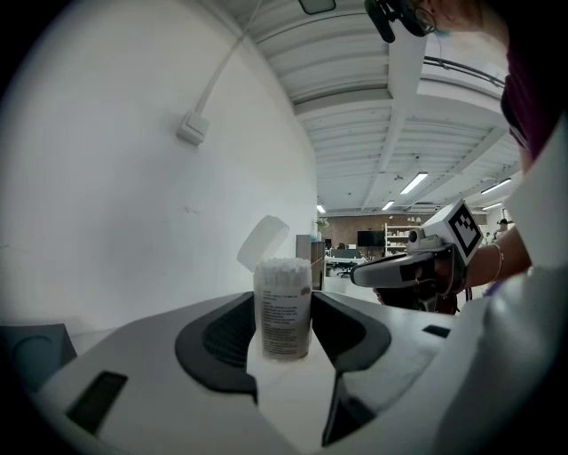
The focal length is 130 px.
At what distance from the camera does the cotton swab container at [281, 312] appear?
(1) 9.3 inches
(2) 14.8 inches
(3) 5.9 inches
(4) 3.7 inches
4
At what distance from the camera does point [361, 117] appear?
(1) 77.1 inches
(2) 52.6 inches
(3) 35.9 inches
2
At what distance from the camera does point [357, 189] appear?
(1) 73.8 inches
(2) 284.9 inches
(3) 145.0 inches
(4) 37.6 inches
3
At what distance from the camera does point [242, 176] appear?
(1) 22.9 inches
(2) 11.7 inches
1
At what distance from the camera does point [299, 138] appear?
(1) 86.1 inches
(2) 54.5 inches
2
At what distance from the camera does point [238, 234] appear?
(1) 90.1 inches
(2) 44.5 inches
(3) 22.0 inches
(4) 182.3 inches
3
